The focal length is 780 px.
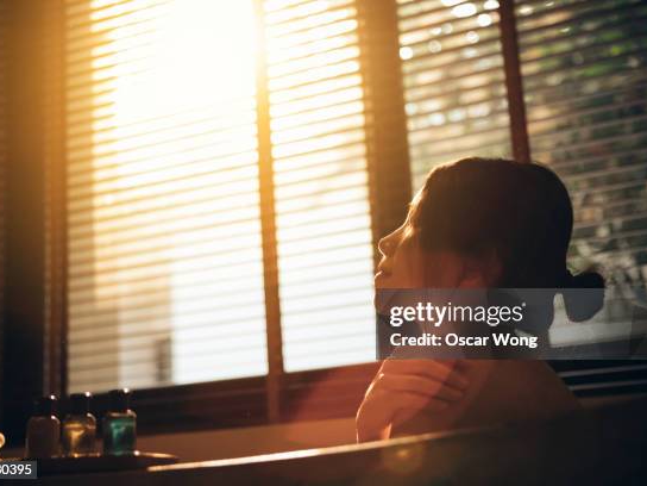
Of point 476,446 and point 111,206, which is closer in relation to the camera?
point 476,446

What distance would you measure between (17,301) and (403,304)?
4.61 ft

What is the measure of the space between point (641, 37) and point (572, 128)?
0.77 feet

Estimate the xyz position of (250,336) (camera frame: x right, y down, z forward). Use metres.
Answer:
(-0.18, 0.23, 1.95)

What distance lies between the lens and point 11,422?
2107 millimetres

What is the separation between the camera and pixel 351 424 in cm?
171

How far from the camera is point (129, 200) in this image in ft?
7.14

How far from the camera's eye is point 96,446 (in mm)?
1947

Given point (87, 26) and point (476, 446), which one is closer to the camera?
point (476, 446)

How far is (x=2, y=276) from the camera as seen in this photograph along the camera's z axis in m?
2.23

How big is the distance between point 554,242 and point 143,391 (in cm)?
129

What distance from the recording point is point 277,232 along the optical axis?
6.49 feet

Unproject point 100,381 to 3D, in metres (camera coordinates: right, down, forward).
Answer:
(-0.61, 0.38, 2.14)

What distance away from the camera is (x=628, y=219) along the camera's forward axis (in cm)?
164

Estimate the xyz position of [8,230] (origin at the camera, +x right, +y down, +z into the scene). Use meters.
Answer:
(-0.91, -0.04, 2.26)

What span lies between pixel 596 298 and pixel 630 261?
15.8 inches

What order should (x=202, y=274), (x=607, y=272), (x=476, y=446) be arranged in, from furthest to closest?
(x=202, y=274) > (x=607, y=272) > (x=476, y=446)

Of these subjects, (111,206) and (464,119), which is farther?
(111,206)

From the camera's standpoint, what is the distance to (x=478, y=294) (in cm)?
110

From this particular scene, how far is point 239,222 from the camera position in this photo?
1996 millimetres

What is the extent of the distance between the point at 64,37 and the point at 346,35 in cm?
93

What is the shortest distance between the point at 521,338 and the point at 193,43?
1401mm

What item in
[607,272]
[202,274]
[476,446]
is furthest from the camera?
[202,274]
